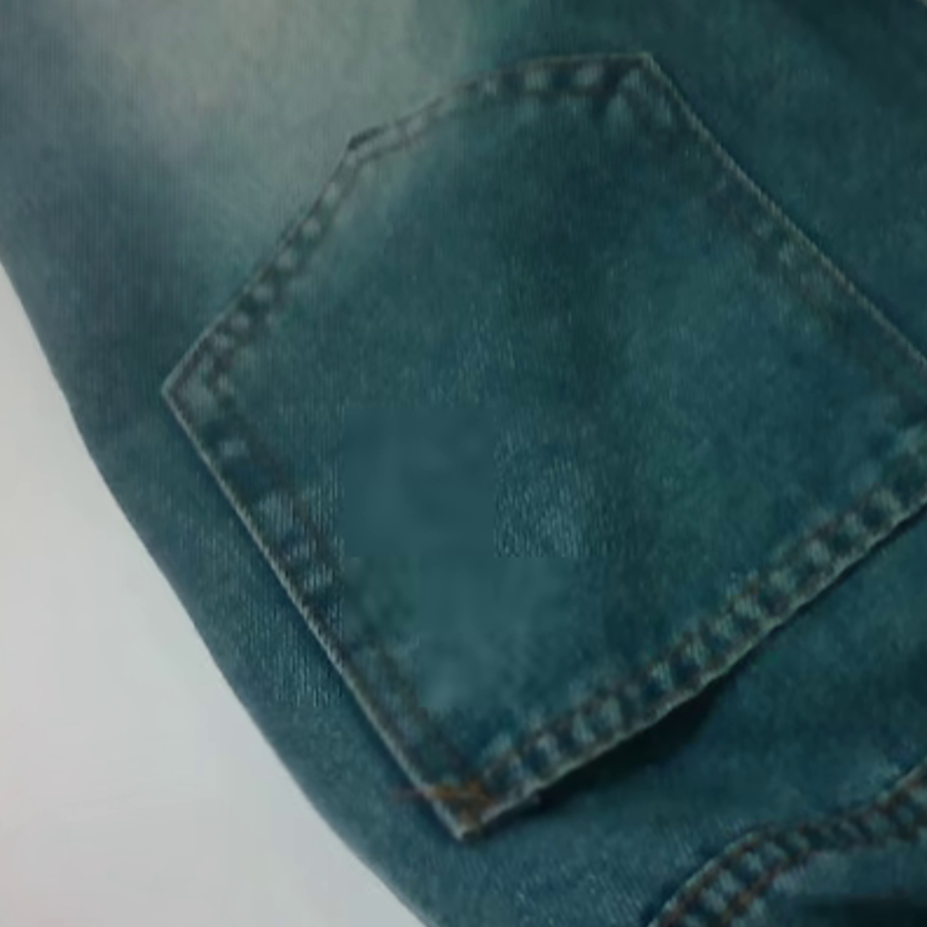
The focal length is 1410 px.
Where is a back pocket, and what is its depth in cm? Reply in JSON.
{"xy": [577, 424], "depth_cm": 25.8}
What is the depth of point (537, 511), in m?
0.253
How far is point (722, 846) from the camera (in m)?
0.229
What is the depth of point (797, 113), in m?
0.272
